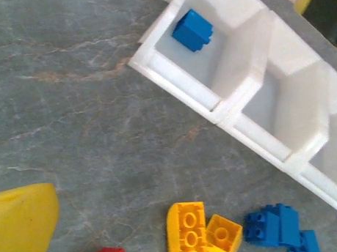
How far should I advance the hand so its fingertips are level with the yellow lego at x=190, y=232? Use mm. Digits only.
113
vertical offset, wrist-cam image, gripper line to the yellow lego at x=190, y=232
Use mm. Digits only. Positive means up.
-163
lateral delta fingertips to the yellow lego at x=190, y=232
Use mm. Digits only. Count right as positive.
-5
